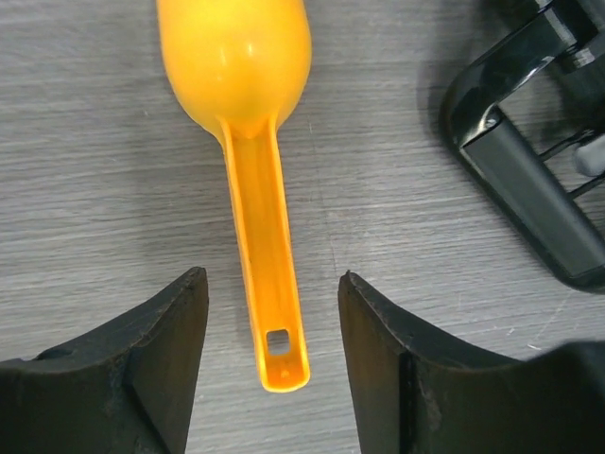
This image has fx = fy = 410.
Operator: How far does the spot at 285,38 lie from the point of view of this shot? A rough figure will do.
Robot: 15 centimeters
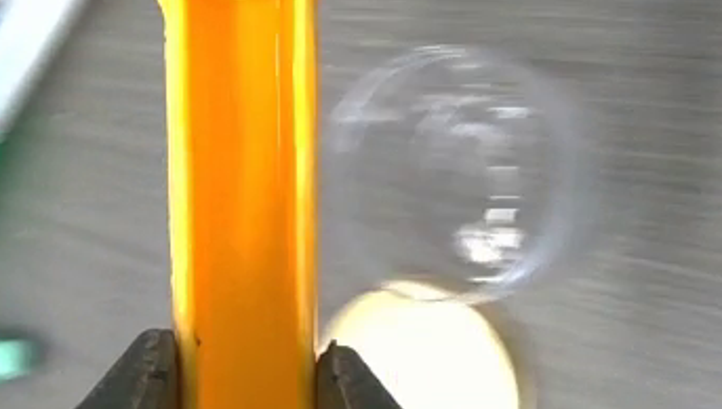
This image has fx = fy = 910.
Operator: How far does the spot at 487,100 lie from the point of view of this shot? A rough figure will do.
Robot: 35 centimeters
